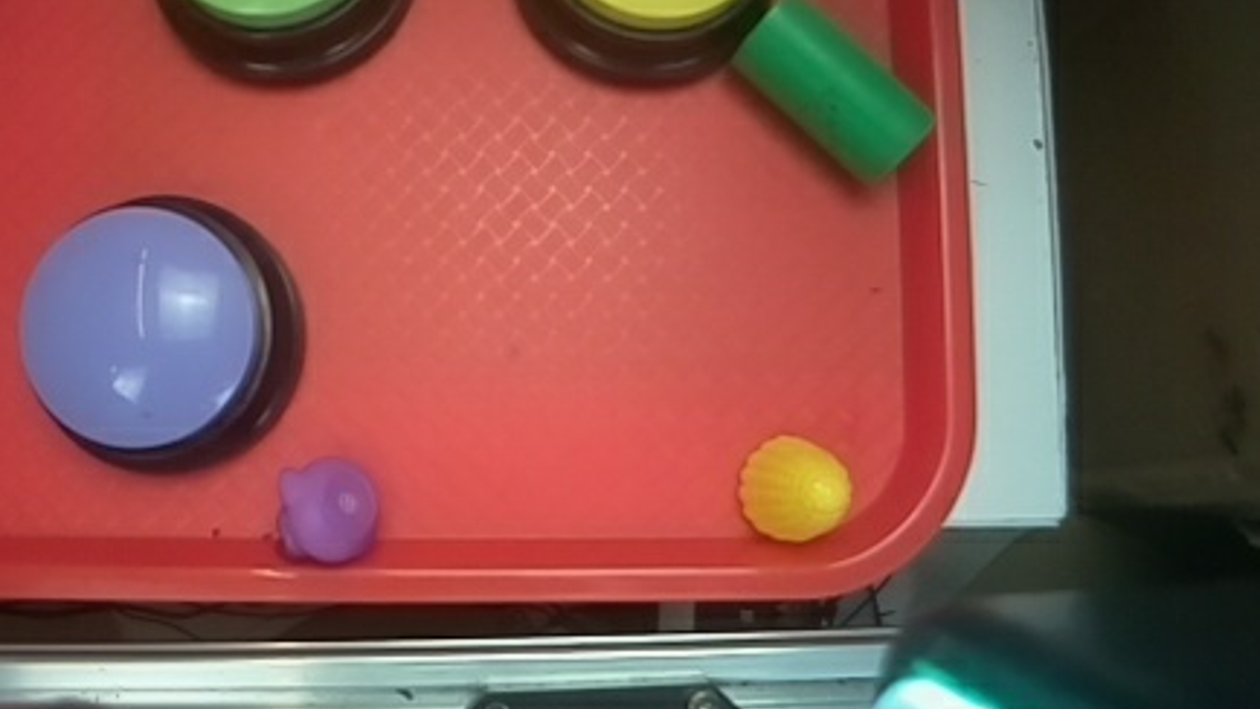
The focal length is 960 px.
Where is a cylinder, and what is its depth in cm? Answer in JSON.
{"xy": [834, 88], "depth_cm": 28.7}
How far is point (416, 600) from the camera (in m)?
0.292
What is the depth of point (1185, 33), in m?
0.315
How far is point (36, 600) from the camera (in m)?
0.292
